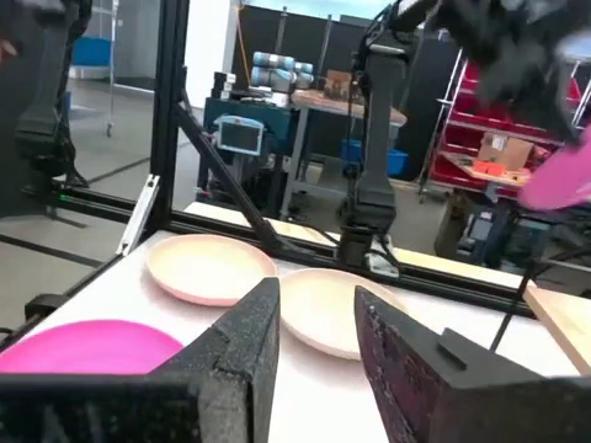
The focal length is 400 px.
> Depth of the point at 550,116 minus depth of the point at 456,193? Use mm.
-2572 millimetres
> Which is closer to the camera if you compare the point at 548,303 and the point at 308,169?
The point at 548,303
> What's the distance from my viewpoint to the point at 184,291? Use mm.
509 millimetres
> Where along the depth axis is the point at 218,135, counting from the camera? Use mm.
2571 millimetres
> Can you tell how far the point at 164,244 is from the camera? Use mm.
608 millimetres
